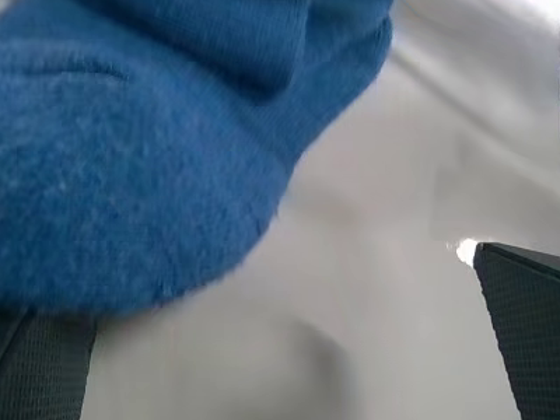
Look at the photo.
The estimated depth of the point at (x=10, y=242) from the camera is 66 mm.
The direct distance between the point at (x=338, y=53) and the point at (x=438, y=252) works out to 60 mm.
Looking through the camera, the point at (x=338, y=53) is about 152 mm away.
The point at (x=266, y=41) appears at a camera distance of 123 mm.
